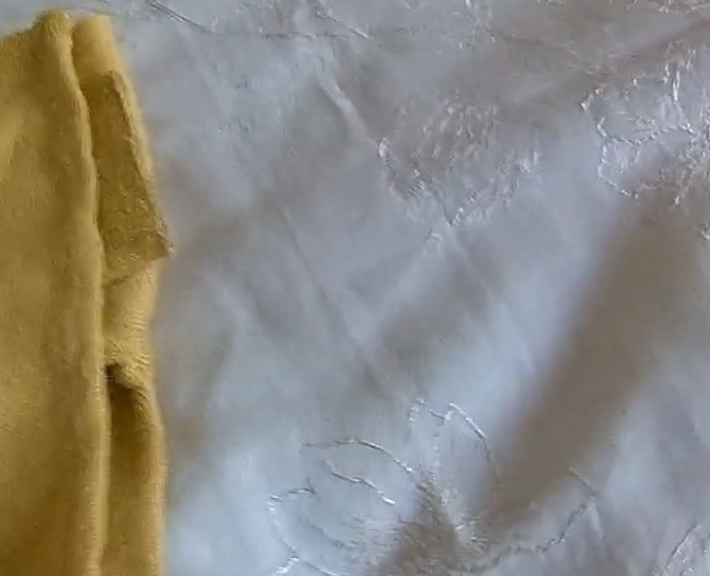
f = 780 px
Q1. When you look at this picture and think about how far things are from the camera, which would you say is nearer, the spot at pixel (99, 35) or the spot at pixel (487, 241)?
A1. spot at pixel (487, 241)

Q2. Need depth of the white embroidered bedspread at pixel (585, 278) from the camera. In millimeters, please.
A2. 203

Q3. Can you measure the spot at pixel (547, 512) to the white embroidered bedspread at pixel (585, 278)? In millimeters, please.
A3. 64

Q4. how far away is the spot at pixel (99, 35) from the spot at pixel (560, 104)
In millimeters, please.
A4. 158

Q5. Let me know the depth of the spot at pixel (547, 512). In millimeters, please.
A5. 169

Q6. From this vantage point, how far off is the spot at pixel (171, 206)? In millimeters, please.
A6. 228

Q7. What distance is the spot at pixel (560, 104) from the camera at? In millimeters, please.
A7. 238

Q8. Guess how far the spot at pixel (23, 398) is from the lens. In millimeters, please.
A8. 186

